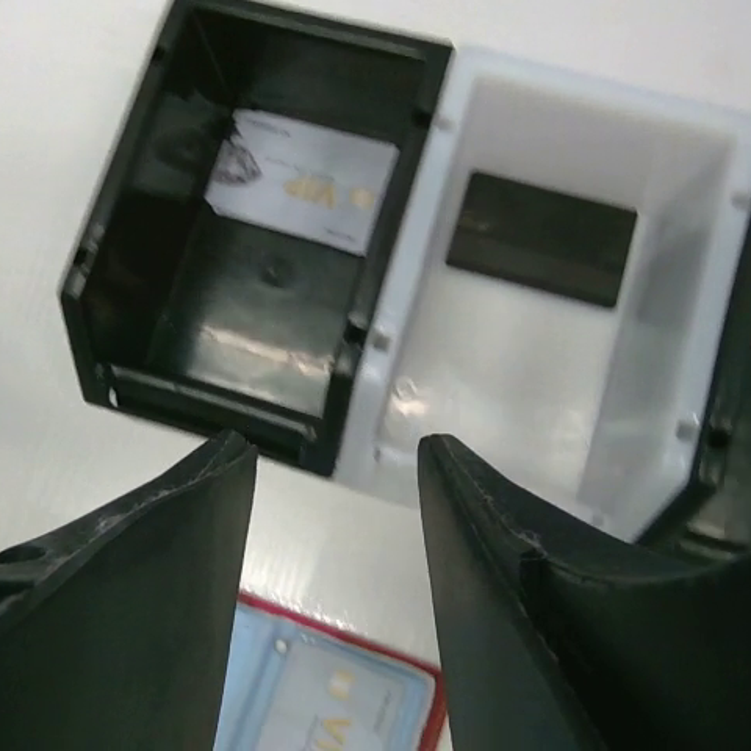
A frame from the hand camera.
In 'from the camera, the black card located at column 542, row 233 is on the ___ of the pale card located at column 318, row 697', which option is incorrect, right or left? left
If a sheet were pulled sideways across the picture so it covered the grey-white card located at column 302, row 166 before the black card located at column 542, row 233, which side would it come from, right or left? left
